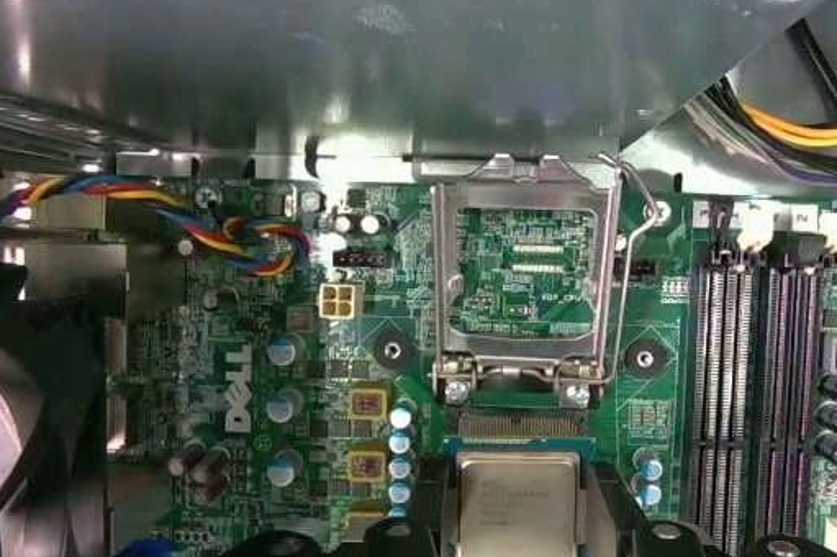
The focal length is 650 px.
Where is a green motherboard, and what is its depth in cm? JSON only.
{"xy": [316, 382], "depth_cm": 19.3}
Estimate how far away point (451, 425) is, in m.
0.193
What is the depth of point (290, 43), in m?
0.085
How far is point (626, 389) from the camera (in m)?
0.193
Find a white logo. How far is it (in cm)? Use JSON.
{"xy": [239, 421], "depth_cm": 19.5}
